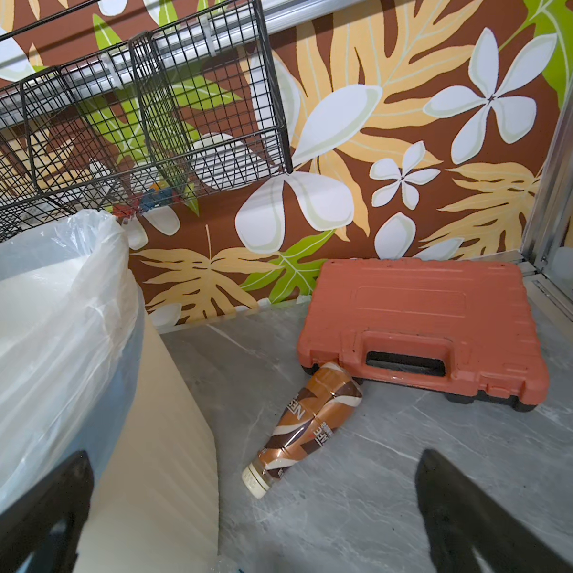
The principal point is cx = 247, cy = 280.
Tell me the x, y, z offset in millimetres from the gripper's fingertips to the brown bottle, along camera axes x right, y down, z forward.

(66, 92, 264)

